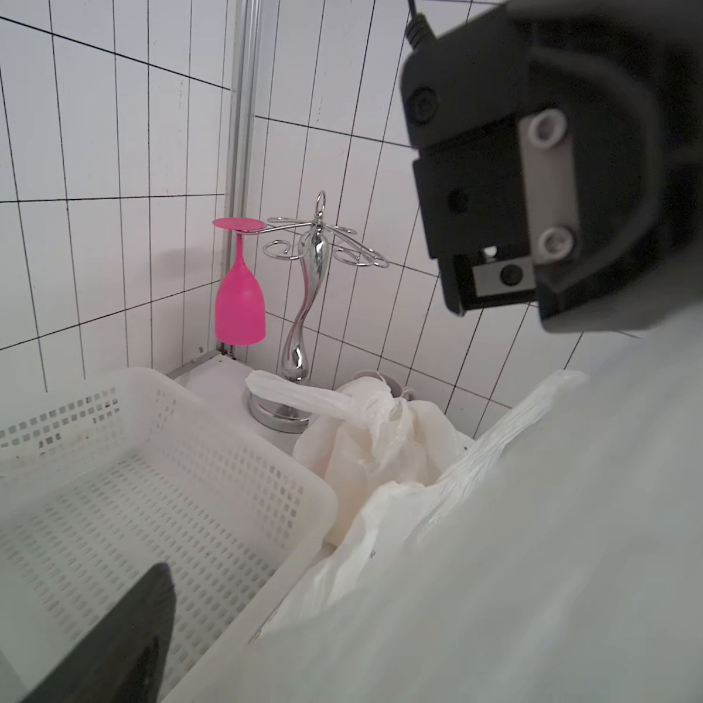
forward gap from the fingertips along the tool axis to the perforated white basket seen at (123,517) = 0.26 m
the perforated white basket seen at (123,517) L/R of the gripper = left
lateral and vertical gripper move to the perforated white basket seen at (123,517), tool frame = left: 0.21 m, then down: 0.27 m
